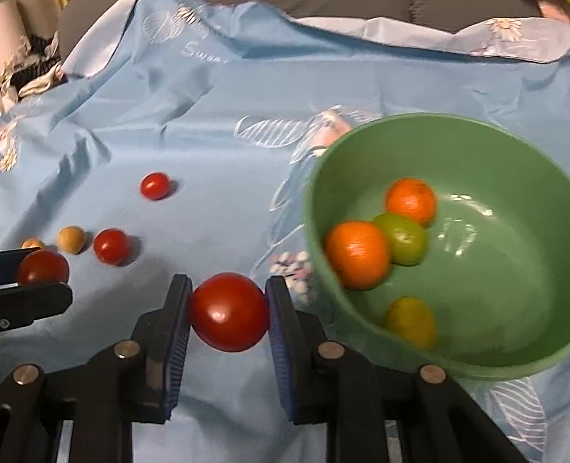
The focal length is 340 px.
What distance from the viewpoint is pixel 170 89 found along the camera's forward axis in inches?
15.76

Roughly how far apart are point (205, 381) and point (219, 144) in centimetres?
23.7

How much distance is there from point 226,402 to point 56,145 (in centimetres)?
37.5

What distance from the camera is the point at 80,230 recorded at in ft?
0.86

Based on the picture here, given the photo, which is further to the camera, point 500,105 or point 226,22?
point 226,22

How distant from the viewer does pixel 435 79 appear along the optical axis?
430 millimetres

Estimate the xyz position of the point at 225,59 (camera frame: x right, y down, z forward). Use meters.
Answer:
(-0.097, -0.298, 0.528)

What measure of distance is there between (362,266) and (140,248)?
0.18 m

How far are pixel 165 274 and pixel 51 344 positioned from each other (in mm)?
109

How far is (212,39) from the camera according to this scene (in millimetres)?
521

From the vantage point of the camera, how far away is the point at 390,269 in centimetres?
23.5

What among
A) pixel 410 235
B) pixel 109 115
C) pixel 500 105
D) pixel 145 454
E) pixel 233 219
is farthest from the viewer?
pixel 109 115

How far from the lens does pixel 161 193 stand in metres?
0.30

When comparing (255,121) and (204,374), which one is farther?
(255,121)

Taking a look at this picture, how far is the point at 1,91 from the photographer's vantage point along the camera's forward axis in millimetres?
551

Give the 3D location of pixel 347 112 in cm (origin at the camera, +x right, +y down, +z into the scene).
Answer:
(7.6, -13.8, 37.6)

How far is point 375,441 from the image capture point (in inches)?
2.13
